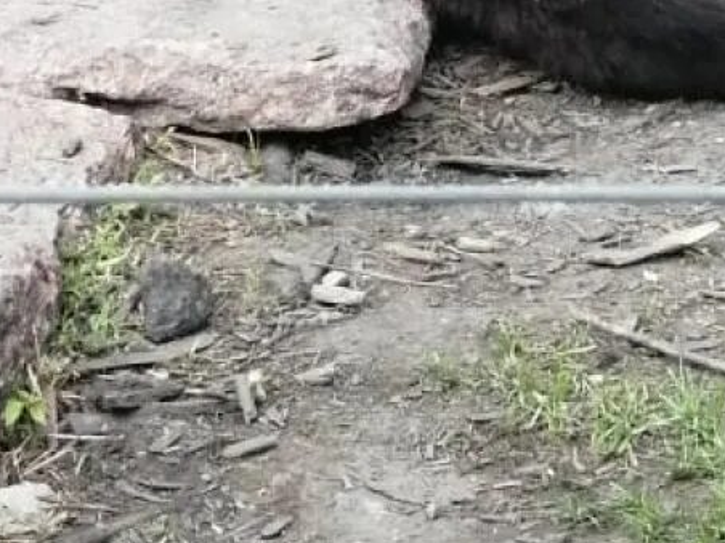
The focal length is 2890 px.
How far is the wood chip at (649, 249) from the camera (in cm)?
398.2
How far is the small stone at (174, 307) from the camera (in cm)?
376.8
